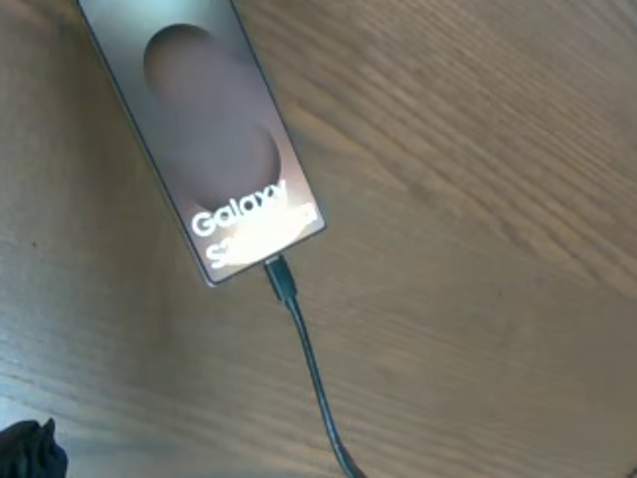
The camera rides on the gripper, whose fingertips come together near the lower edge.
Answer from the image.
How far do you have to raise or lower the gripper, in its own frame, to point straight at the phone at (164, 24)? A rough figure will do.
1 inch up
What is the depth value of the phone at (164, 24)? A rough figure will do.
13 inches
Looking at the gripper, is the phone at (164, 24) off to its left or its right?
Left
